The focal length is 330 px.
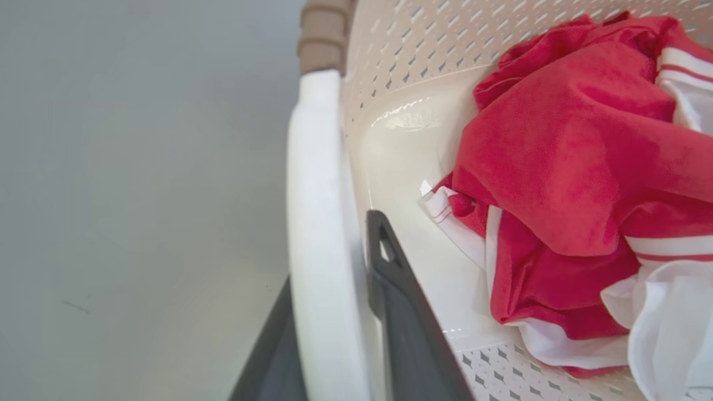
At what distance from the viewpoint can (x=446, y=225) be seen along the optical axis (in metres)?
0.21

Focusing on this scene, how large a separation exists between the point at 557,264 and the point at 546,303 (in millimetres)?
26

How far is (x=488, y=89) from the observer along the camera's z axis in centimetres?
20.8

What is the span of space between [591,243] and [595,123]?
6.1cm

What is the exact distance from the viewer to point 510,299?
205mm

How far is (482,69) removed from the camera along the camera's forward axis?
0.21 metres

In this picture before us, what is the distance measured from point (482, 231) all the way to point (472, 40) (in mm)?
112

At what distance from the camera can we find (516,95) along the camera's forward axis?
180 mm

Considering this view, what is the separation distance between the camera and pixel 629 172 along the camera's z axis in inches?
6.44

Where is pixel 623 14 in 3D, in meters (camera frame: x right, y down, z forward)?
(0.157, -0.109, 0.191)

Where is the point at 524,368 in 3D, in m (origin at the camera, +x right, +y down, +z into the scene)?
(0.100, 0.101, 0.196)

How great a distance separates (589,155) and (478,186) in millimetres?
55

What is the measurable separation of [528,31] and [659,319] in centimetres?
16.7

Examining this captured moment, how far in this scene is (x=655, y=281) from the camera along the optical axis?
15.9 centimetres

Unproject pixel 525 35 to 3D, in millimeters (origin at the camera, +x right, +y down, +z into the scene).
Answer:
(102, -99, 199)

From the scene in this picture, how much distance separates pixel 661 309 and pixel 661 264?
2.4 centimetres

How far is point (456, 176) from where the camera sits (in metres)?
0.20

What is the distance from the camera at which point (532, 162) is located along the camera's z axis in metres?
0.17
